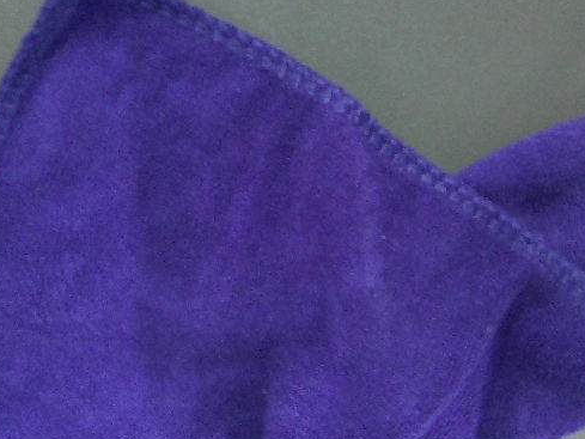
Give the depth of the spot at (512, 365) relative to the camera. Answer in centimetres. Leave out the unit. 16.0
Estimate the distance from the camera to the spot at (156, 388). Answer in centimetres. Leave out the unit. 16.2
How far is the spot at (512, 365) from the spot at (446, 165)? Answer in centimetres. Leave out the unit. 6.3
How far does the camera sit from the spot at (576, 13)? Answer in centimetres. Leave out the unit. 14.0
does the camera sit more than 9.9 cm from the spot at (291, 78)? yes
